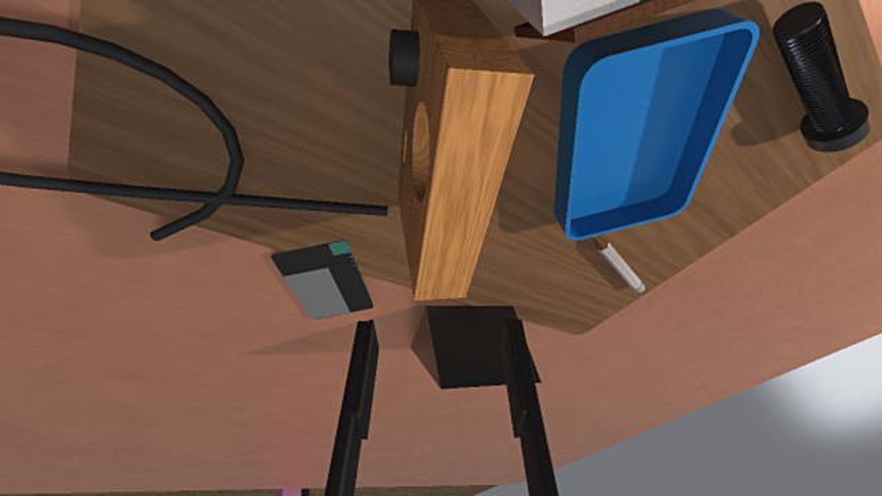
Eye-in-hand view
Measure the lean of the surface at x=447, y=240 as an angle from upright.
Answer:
approximately 90 degrees
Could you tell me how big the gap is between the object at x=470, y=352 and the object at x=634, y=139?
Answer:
approximately 11.2 centimetres
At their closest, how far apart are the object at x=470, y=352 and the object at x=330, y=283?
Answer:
approximately 4.7 centimetres
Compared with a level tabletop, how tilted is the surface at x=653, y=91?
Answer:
approximately 0 degrees
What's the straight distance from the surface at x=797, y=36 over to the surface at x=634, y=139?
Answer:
approximately 8.4 centimetres
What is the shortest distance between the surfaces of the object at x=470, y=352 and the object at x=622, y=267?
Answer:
approximately 9.5 centimetres
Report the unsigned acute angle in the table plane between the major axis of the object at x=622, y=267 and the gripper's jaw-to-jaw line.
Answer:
approximately 49 degrees
